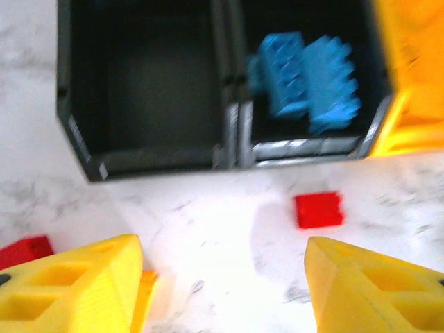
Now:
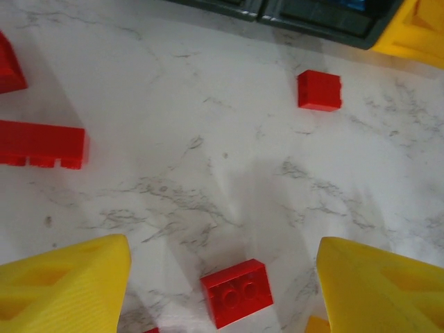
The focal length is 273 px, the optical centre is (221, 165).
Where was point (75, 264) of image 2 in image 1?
on the gripper
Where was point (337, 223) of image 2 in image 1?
out of view
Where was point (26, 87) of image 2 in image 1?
hidden
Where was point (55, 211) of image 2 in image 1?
out of view
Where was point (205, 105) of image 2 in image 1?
[203, 248]
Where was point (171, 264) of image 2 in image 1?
out of view
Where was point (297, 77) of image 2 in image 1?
[294, 197]
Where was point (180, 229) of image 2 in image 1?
out of view
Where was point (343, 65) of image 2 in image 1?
[346, 169]
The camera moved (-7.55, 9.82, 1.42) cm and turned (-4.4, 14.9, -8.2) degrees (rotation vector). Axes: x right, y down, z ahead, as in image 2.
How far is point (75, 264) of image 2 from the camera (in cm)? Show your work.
Same point in image 1: it moves with the camera, so can't triangulate
Estimated depth: about 7.1 cm
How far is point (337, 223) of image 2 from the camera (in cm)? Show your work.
Same point in image 1: out of view, so can't triangulate
Estimated depth: about 26.1 cm
